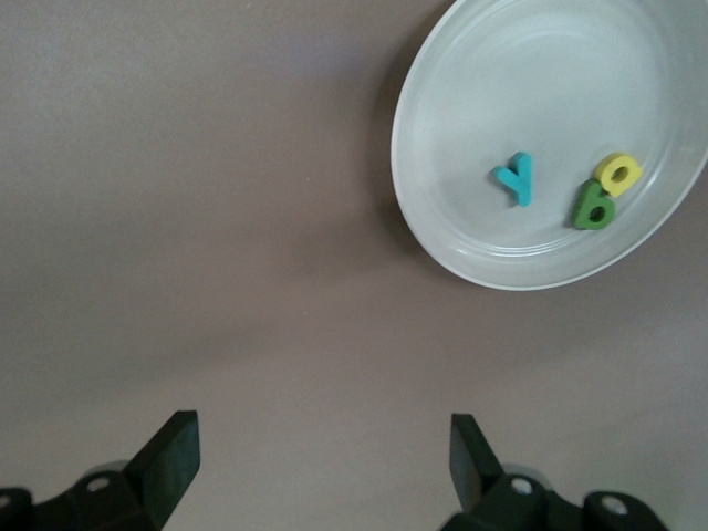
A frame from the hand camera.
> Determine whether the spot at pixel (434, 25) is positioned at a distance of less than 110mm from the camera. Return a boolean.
False
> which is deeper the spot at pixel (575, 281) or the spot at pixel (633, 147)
The spot at pixel (575, 281).
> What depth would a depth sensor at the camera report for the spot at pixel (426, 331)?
334mm.
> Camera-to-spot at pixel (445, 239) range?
281mm.
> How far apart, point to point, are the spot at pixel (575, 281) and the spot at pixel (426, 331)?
120mm.
